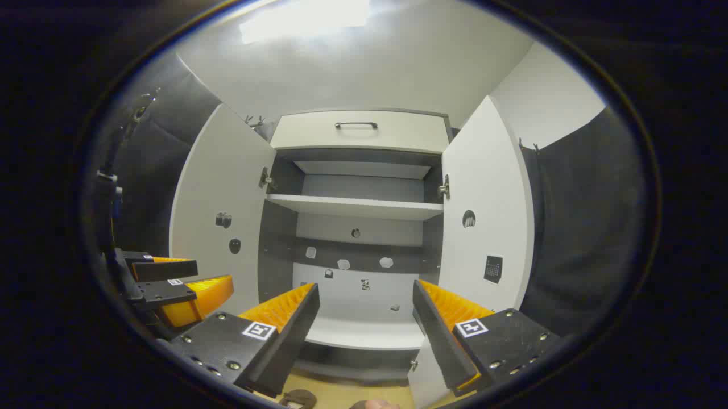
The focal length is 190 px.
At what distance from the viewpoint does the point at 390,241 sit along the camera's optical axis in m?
0.643

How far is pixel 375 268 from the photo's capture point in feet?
2.050

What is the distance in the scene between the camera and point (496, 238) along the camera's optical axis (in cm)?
19.1

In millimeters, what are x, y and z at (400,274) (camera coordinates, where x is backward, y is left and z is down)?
(-616, -130, 274)

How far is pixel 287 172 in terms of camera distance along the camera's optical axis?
0.525 metres

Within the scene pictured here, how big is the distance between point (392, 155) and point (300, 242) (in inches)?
19.27

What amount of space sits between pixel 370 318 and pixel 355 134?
706mm

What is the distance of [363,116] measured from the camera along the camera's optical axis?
1.448 ft

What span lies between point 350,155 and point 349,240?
348 millimetres

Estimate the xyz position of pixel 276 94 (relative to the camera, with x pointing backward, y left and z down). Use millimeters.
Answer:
(-1061, 712, -1042)

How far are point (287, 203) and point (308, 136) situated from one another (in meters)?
0.220

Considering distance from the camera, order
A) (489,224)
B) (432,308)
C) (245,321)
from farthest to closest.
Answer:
(489,224)
(432,308)
(245,321)

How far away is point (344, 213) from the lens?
0.590 metres

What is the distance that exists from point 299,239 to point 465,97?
178.0 cm

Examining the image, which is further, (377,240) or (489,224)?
(377,240)

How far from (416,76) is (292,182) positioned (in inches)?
50.13

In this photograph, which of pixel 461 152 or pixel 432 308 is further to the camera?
pixel 461 152

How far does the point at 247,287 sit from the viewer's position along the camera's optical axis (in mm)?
326

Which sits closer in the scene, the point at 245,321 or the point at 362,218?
the point at 245,321

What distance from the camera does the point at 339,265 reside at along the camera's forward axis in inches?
24.94

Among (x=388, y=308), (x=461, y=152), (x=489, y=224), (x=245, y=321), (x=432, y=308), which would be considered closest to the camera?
(x=245, y=321)

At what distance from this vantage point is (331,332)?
1.544ft

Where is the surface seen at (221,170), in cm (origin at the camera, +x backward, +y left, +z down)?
(-24.1, 25.2, -7.6)
